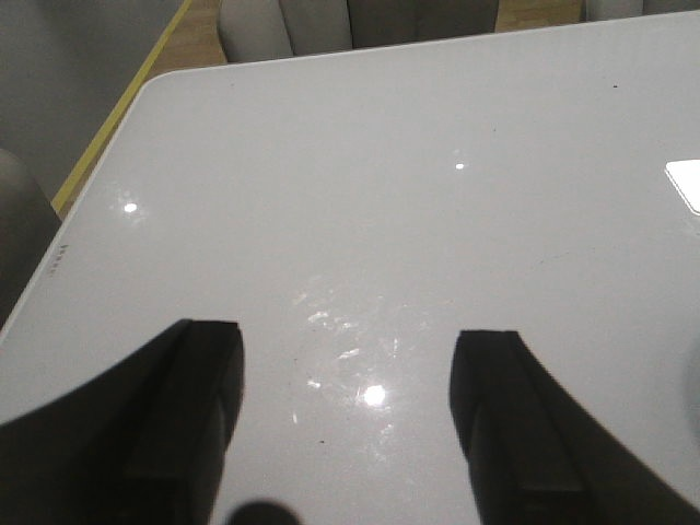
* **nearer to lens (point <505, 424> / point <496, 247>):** point <505, 424>
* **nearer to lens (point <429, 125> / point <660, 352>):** point <660, 352>
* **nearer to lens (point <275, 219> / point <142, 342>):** point <142, 342>
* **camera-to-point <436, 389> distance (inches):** 15.1
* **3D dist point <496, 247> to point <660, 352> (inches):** 5.9
